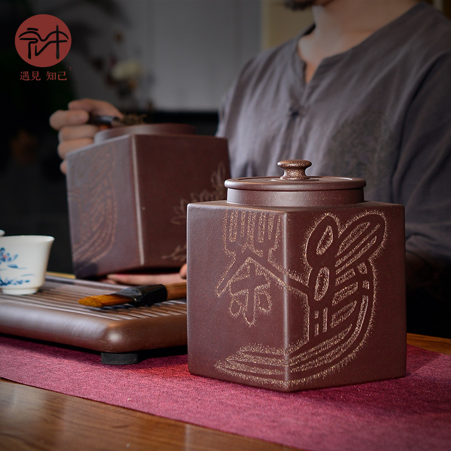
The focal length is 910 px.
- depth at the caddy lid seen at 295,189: 0.699 metres
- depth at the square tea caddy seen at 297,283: 0.686 metres
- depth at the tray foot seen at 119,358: 0.775 metres
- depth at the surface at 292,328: 0.687 metres
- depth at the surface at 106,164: 0.989 metres
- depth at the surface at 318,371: 0.701 metres
